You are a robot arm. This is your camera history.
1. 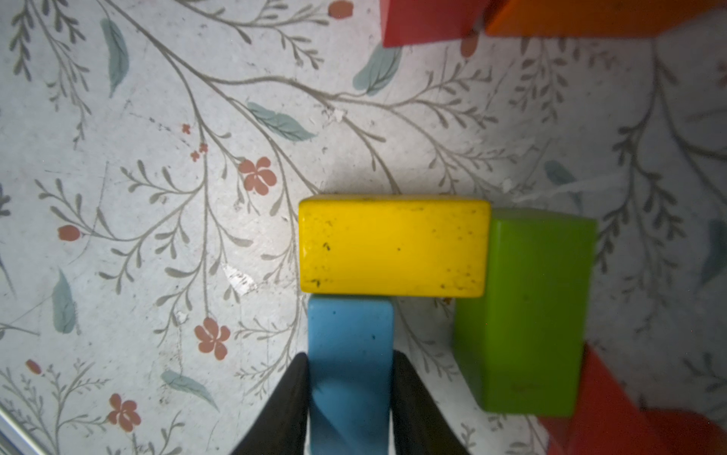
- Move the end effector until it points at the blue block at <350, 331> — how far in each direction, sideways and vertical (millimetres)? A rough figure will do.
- left by 1mm, up by 21mm
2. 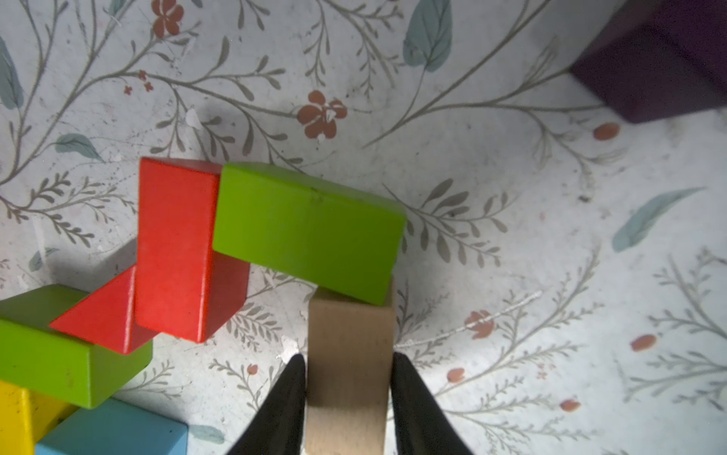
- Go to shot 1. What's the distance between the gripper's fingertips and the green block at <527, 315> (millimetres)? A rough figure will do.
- approx. 61mm
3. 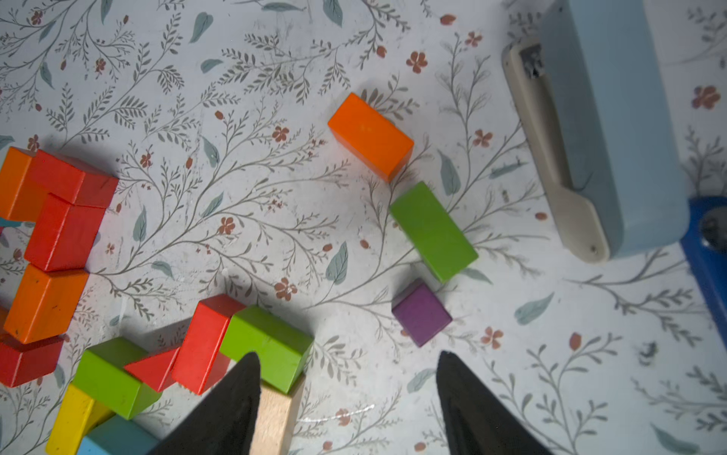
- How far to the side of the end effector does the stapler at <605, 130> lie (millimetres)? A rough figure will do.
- right by 136mm
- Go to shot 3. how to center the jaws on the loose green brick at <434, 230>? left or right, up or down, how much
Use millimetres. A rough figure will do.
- right by 54mm, up by 6mm
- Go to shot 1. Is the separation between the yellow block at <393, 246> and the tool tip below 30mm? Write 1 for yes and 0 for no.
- 0
